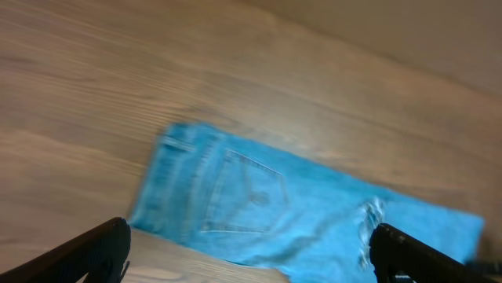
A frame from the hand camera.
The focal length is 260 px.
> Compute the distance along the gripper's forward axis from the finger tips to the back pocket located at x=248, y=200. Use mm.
308
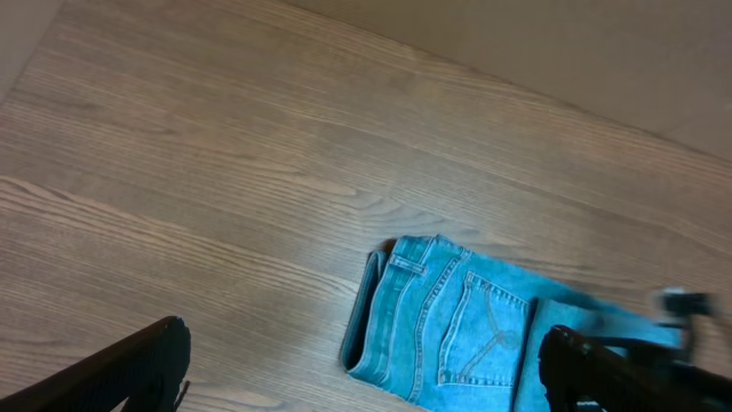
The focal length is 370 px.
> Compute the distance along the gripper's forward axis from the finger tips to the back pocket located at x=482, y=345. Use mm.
286
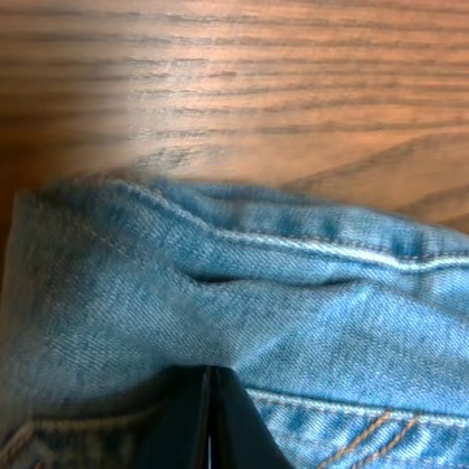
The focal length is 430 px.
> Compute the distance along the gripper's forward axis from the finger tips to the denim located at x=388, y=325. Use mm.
30
